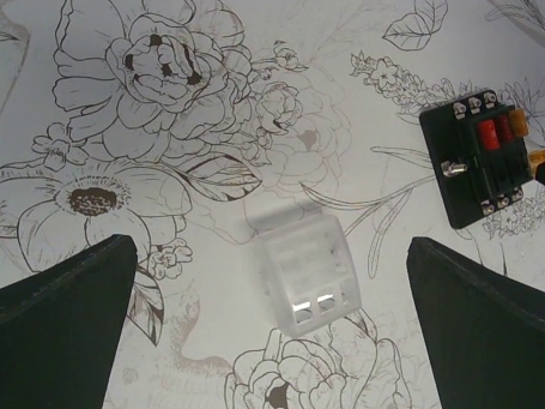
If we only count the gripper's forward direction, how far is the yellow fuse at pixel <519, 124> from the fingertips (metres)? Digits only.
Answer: 0.155
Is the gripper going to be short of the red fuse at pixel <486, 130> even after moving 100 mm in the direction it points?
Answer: yep
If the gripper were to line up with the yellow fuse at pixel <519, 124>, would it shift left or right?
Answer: right
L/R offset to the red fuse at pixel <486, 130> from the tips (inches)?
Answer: 5.8 right
